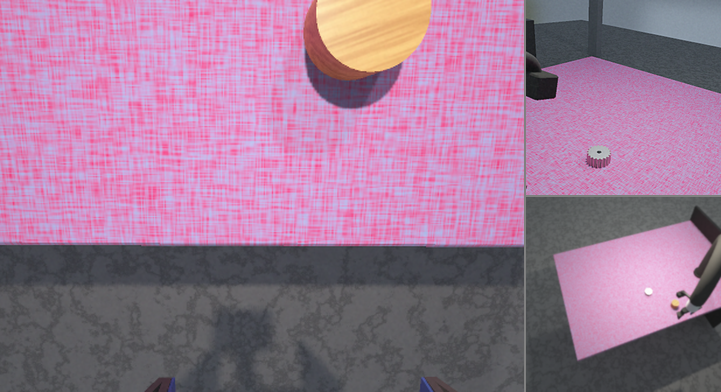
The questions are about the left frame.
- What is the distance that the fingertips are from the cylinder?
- The fingertips are 13.3 cm from the cylinder.
